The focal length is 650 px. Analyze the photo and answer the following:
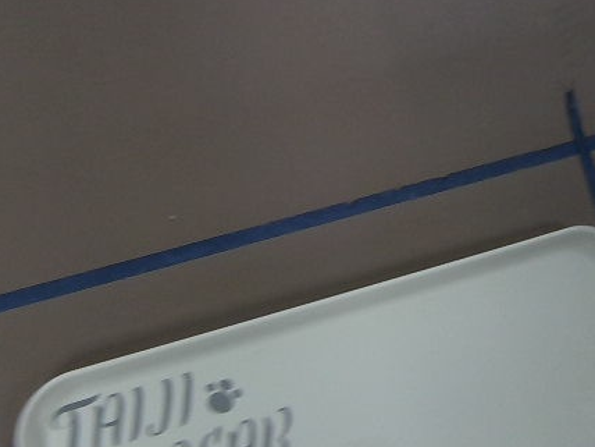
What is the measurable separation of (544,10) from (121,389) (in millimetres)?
380

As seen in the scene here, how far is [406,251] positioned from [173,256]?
0.482ft

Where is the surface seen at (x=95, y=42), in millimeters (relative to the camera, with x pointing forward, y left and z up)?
(400, 125, 112)

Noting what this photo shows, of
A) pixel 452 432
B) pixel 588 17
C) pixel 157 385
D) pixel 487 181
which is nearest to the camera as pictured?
pixel 157 385

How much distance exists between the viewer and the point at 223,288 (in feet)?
1.284

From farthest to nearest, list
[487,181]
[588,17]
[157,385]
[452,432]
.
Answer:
[588,17] > [487,181] > [452,432] > [157,385]

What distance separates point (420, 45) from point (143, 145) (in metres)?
0.195

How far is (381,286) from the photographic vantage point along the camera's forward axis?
0.402 metres

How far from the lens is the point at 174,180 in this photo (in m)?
0.396

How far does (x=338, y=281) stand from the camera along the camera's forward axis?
1.328 feet

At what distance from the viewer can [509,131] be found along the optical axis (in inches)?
17.28

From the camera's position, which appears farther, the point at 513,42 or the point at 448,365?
the point at 513,42

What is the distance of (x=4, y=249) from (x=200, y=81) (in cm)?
15.3

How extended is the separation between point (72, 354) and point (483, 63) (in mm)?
322

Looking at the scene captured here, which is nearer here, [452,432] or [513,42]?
[452,432]

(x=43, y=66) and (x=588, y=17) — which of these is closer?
(x=43, y=66)

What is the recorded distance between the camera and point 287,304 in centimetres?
39.7

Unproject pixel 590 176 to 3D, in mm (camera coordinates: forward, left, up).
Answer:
(444, -202, 33)

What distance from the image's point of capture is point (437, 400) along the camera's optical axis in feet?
1.319

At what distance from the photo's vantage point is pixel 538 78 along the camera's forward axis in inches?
17.64

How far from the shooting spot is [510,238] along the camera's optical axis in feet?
1.404

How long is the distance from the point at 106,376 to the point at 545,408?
0.272 m

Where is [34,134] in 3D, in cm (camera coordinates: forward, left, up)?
(38.6, 15.6, 5.3)
